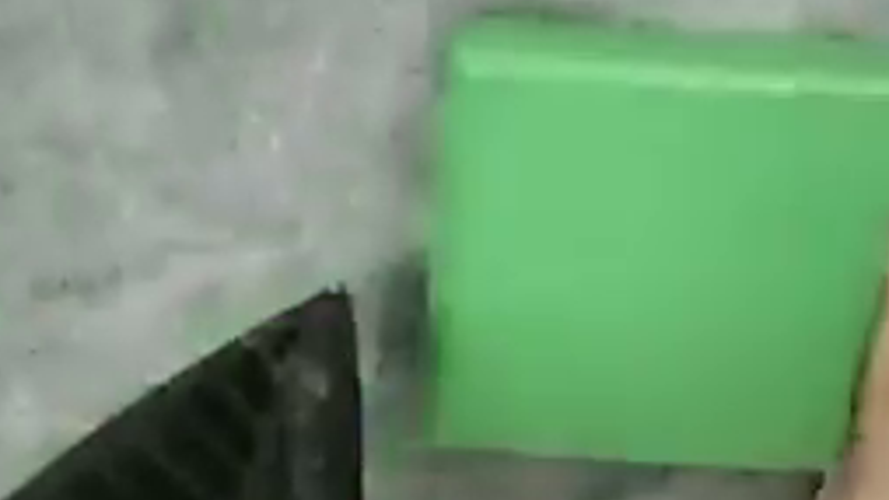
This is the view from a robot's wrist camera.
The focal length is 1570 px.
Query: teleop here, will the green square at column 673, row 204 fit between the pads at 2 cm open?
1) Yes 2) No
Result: 2
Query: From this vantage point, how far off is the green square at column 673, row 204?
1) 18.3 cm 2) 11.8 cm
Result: 2
